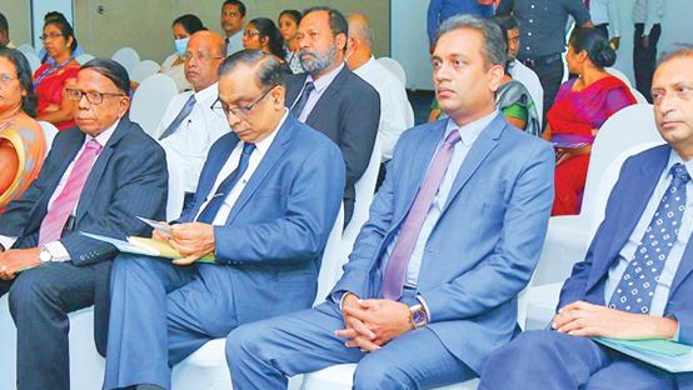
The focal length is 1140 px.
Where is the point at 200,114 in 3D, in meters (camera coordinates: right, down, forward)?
(-0.59, -0.33, 4.62)

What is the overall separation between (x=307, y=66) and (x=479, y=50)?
1.61m

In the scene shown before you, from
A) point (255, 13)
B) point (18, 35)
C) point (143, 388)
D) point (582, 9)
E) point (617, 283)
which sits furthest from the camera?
point (255, 13)

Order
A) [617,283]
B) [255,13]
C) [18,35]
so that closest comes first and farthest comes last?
[617,283] < [18,35] < [255,13]

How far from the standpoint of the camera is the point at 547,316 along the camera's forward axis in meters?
3.29

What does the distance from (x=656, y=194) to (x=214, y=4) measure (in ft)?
31.6

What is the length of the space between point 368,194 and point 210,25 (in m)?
8.15

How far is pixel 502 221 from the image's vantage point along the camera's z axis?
2.82 m

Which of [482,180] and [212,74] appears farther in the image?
[212,74]

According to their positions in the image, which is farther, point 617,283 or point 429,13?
point 429,13

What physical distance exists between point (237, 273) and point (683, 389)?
4.48ft

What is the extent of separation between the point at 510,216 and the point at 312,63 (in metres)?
1.85

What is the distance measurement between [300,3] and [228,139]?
9.56m

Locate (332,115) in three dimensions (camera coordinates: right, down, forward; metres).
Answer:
(-0.05, -0.29, 4.22)

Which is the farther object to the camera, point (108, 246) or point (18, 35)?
point (18, 35)

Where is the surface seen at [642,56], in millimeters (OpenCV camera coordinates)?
(2962, -1385, 11508)

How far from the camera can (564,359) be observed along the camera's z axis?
2324 millimetres

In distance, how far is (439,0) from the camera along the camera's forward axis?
10.3 meters

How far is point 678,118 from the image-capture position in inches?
98.0

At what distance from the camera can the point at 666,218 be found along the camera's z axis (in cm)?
253

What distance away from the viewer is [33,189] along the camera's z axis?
3.83 m

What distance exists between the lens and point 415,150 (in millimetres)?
3031

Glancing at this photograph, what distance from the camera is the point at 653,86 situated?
257 cm
